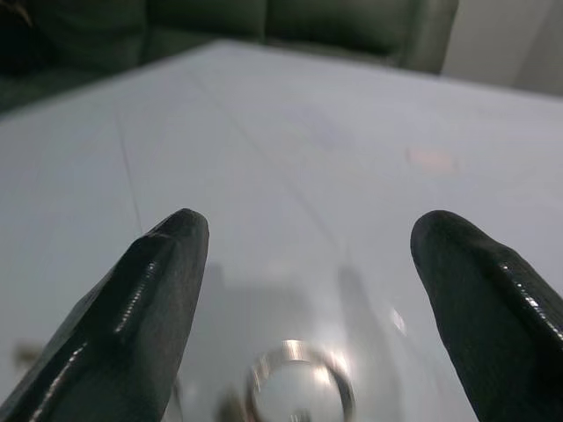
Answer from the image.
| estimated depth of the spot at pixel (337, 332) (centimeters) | 15.7 |
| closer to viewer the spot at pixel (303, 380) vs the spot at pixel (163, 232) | spot at pixel (163, 232) |
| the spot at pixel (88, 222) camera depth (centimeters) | 20.0 |
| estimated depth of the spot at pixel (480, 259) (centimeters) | 7.3 |
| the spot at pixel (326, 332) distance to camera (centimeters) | 15.6 |
